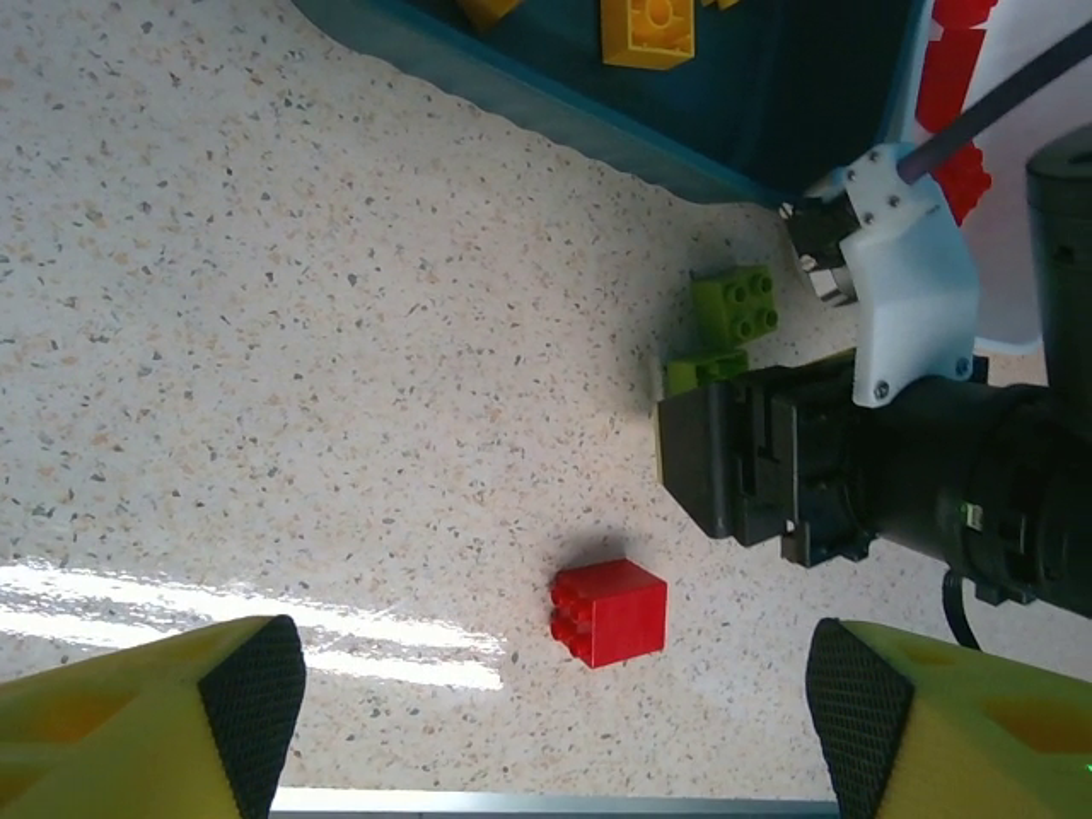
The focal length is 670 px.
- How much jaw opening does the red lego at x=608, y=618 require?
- approximately 5.0 cm
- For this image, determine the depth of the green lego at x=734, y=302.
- approximately 29.6 cm
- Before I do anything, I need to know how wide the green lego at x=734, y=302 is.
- approximately 3.7 cm
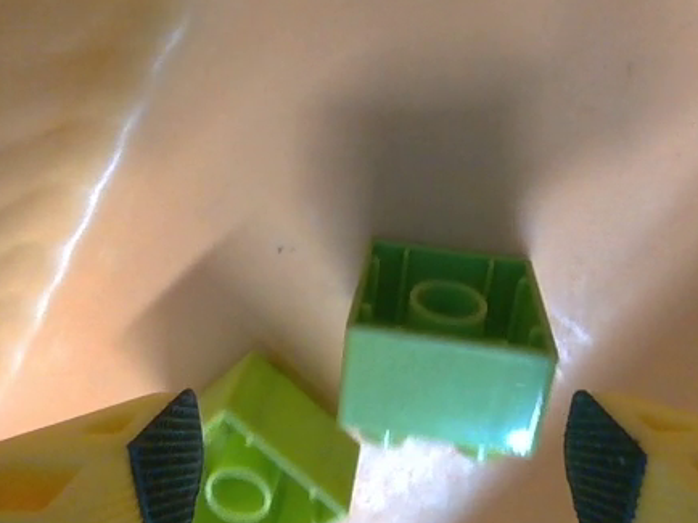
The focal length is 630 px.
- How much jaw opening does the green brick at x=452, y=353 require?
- approximately 3.1 cm
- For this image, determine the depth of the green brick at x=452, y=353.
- approximately 9.2 cm
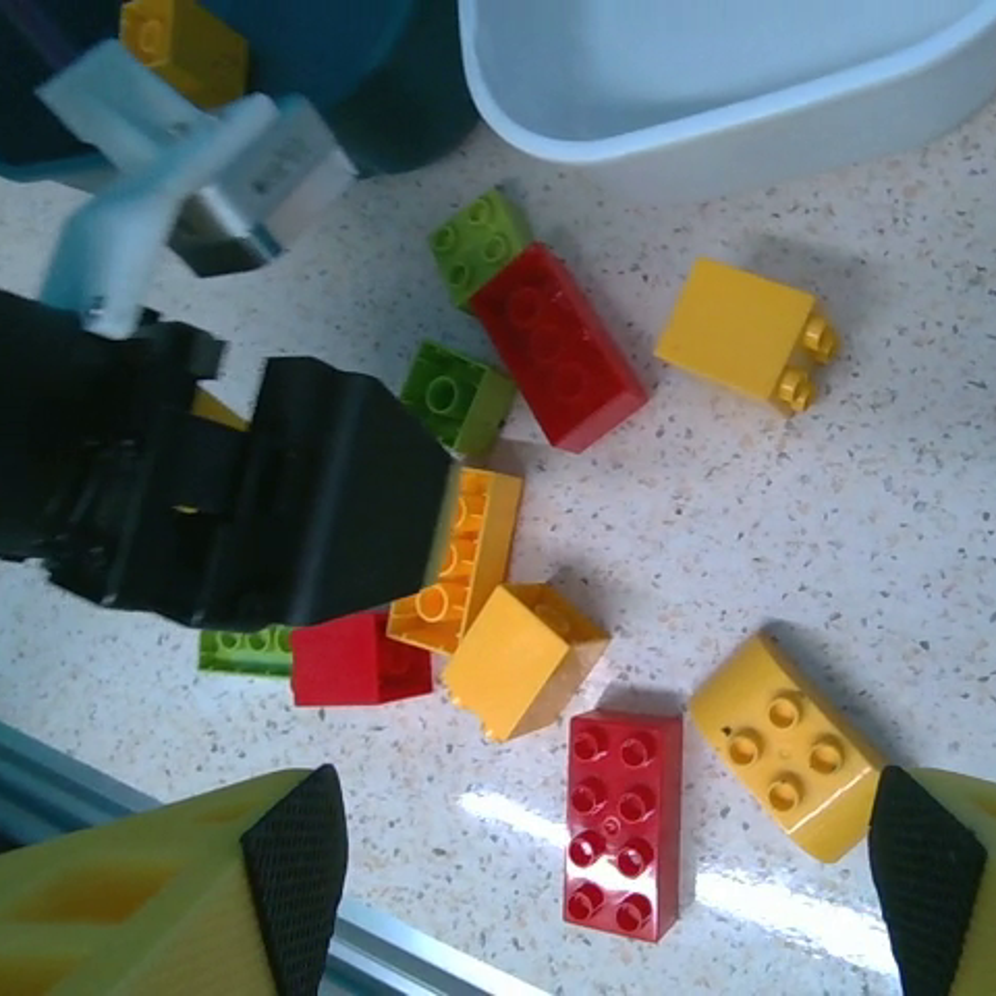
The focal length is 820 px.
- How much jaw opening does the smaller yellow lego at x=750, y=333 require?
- approximately 3.1 cm
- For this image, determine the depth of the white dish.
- approximately 27.5 cm
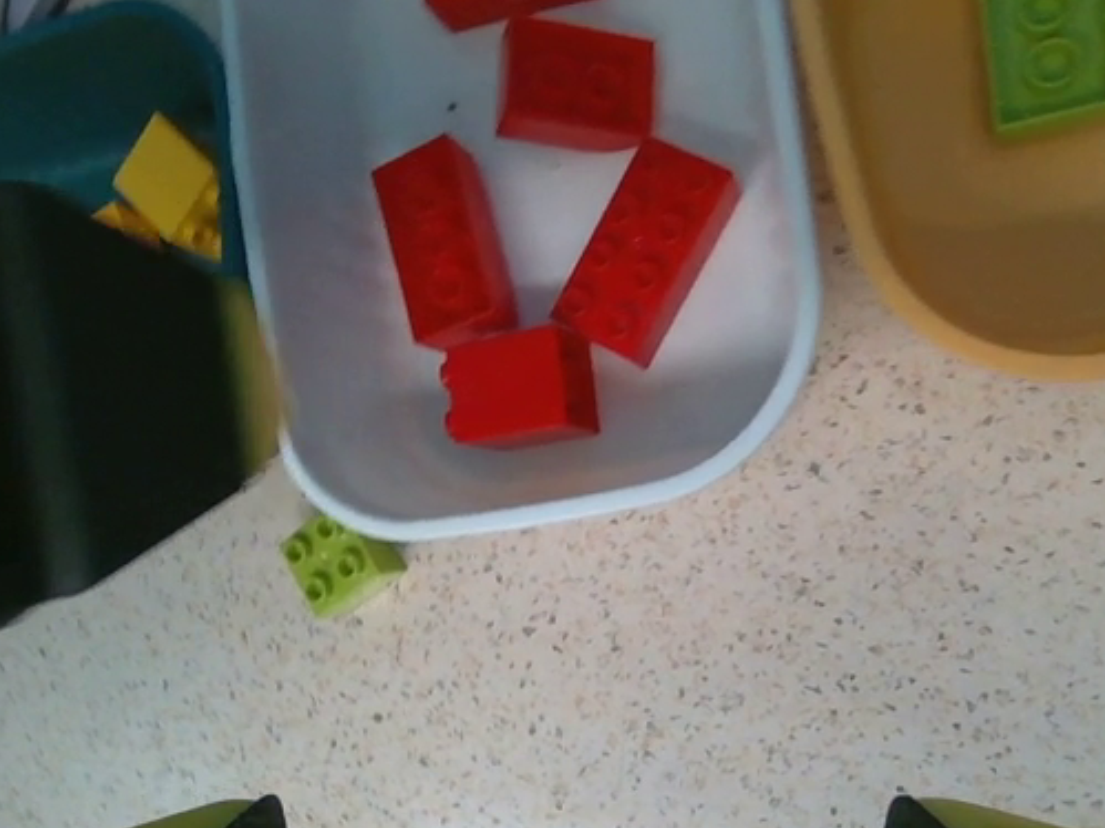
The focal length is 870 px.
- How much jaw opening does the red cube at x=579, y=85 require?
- approximately 4.8 cm
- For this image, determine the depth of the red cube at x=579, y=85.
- approximately 27.3 cm
